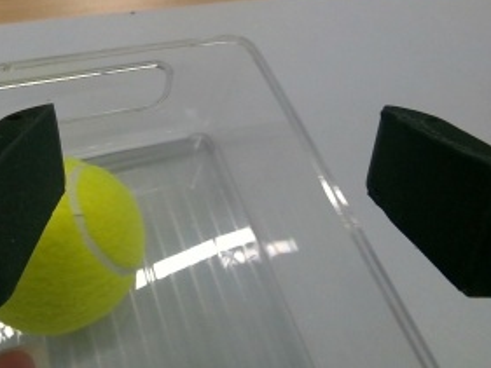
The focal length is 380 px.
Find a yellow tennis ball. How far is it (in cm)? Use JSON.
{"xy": [76, 285], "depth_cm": 13.1}
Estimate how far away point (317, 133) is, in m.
0.251
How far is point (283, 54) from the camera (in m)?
0.285
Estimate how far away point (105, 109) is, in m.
0.230
